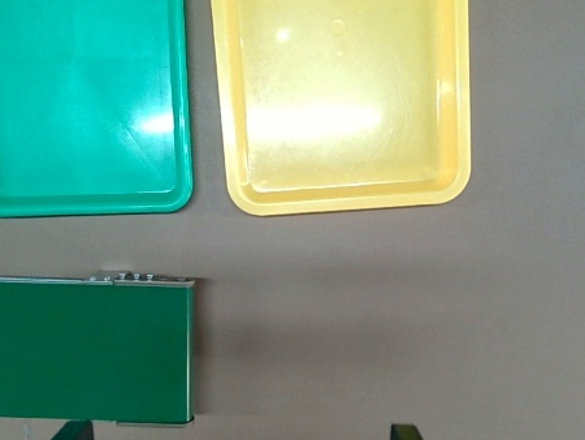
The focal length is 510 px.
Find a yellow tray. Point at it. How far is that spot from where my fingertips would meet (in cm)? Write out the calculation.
Where the fingertips would meet: at (247, 436), depth ≈ 16.4 cm
Yellow tray: at (342, 33), depth ≈ 54.6 cm
Forward = object depth - fingertip depth = 54.6 - 16.4 = 38.2 cm
Right of the fingertips ≈ 7.9 cm
Down from the fingertips ≈ -29.9 cm
Straight-line distance = sqrt(forward^2 + right^2 + down^2) = sqrt(38.2^2 + 7.9^2 + (-29.9)^2) = 49.1 cm
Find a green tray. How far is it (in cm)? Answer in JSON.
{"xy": [64, 29], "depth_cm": 54.7}
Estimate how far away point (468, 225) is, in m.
0.576
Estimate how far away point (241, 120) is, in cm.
55.7
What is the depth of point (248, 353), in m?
0.598
